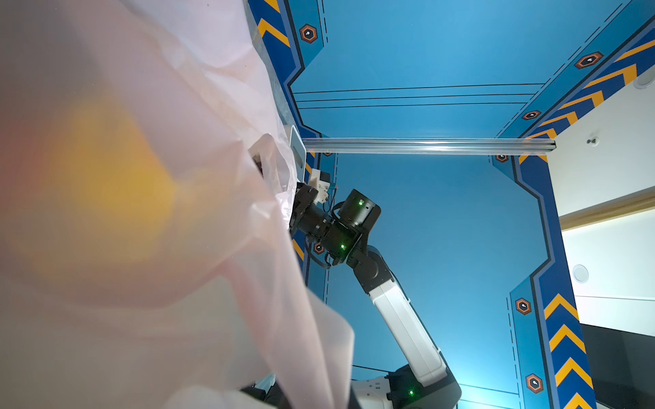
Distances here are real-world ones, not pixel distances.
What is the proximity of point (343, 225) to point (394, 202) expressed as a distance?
1.704 feet

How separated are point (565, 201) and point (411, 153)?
2.021 meters

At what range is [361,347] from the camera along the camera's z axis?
771 millimetres

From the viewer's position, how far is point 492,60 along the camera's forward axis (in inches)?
22.99

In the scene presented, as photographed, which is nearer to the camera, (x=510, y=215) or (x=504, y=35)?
(x=504, y=35)

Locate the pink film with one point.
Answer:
[177, 284]

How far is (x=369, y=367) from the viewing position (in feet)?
2.459

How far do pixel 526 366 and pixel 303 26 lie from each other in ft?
3.582

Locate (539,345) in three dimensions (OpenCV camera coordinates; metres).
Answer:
(0.668, 0.409, 0.695)

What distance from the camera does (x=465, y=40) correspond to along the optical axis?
0.544 metres

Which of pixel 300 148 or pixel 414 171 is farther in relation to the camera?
pixel 414 171

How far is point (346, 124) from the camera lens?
0.884m

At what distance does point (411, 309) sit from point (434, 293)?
0.458 m

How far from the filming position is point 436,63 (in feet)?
1.989

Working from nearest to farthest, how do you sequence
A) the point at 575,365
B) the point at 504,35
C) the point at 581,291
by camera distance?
1. the point at 504,35
2. the point at 575,365
3. the point at 581,291

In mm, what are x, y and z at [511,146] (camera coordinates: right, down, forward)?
(718, -193, 854)

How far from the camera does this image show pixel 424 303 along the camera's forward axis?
0.778m

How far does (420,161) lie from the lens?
3.027ft
